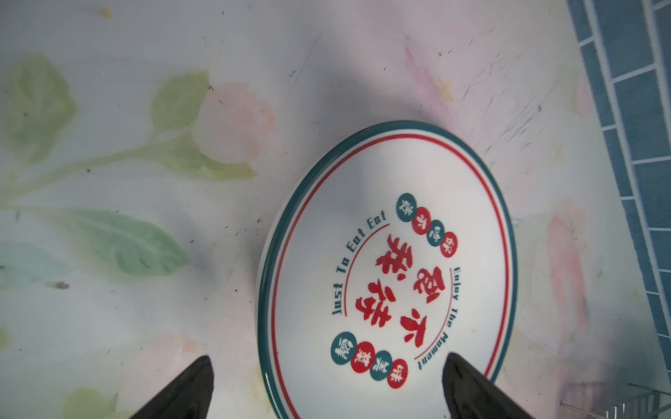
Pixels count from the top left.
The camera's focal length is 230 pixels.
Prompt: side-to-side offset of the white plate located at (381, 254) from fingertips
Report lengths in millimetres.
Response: right by 38 mm

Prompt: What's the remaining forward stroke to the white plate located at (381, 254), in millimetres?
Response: 70 mm

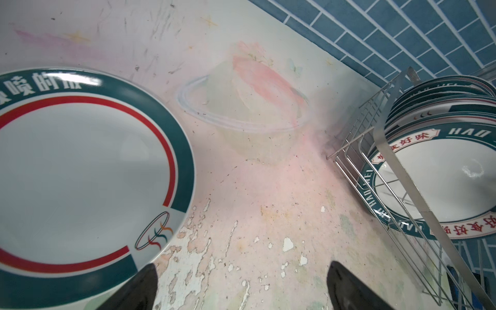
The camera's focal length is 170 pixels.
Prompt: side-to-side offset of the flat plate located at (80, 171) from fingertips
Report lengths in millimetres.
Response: left by 158 mm

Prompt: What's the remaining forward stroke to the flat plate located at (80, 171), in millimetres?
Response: 95 mm

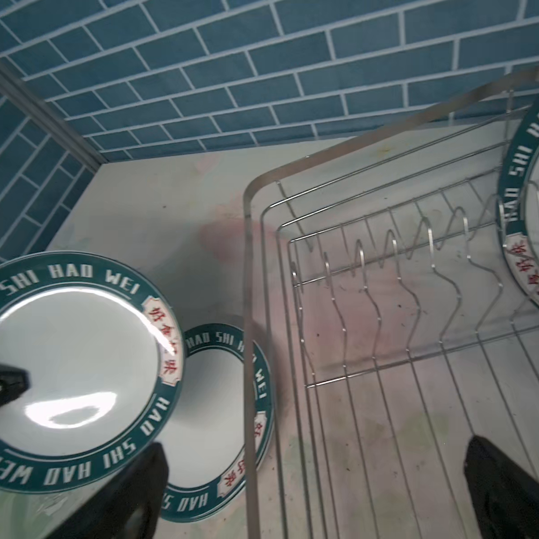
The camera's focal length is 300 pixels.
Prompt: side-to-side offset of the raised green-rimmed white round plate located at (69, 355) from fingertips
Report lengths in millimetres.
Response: left by 188 mm

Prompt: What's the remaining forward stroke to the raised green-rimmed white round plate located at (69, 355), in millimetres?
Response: 128 mm

